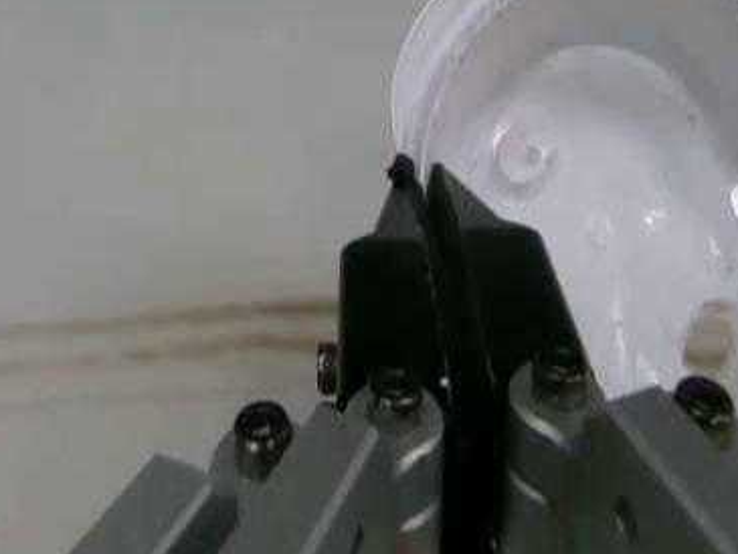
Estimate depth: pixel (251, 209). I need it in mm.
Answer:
227 mm
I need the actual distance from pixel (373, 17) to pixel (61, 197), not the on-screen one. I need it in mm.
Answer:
146 mm
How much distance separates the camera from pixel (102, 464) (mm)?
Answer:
176 mm
